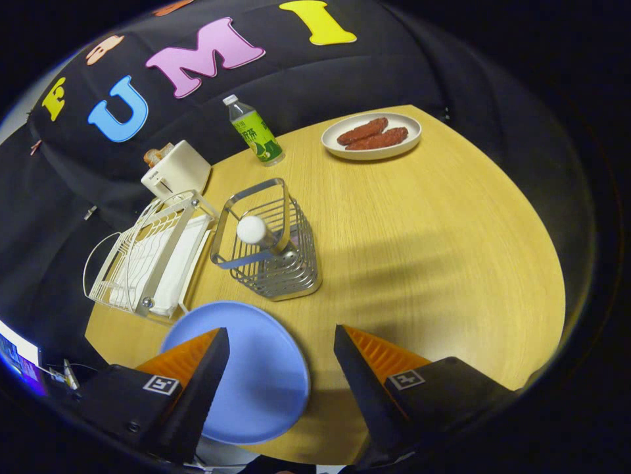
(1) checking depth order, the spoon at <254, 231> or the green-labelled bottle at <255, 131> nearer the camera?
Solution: the spoon
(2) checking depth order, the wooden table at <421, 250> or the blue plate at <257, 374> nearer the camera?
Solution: the blue plate
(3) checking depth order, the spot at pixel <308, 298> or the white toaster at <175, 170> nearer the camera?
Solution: the spot at pixel <308, 298>
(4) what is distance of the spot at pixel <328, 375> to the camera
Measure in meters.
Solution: 0.152 meters
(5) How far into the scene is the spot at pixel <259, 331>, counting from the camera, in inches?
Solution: 7.5 inches
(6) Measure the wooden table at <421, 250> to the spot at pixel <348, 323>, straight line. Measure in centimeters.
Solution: 11.0 centimeters
